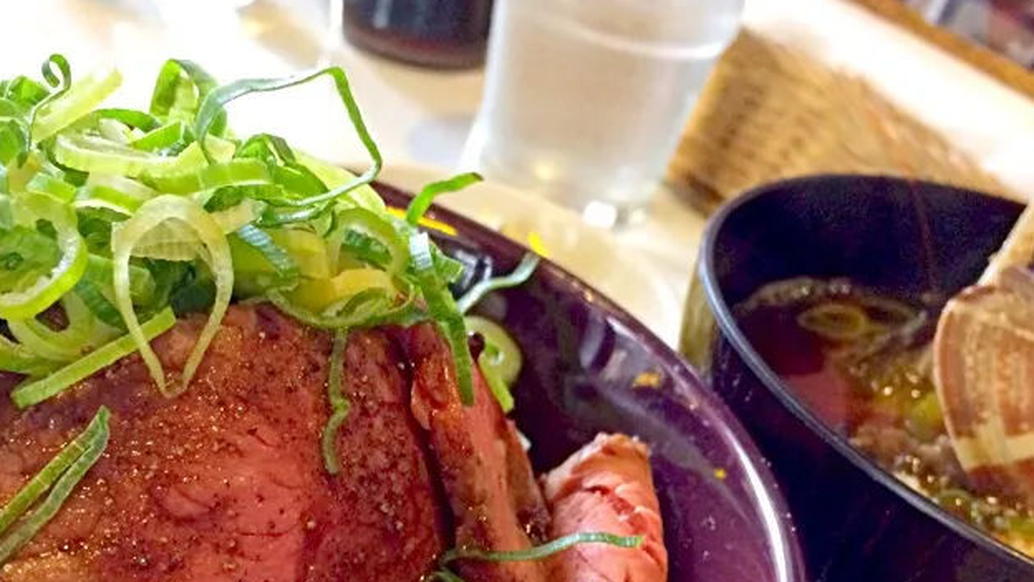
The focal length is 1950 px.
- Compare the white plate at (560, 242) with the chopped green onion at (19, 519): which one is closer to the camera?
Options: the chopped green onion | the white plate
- the chopped green onion
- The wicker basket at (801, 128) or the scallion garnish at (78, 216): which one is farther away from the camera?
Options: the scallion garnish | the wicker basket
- the wicker basket
